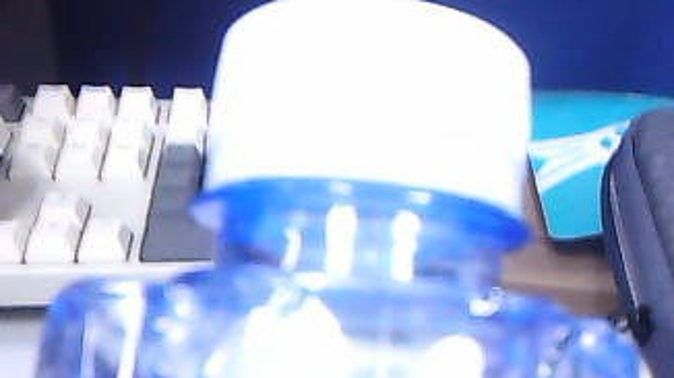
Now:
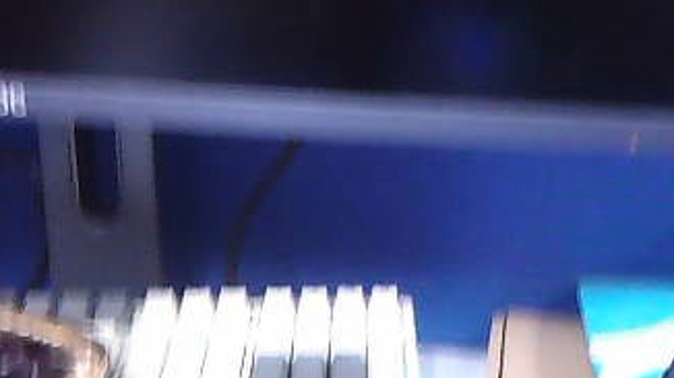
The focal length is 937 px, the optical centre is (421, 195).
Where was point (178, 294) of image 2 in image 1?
[74, 90]
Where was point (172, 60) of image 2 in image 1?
out of view
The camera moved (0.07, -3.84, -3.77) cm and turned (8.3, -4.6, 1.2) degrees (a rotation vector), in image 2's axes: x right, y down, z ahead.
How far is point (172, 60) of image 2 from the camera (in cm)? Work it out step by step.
Same point in image 1: out of view, so can't triangulate
Depth: about 42.6 cm
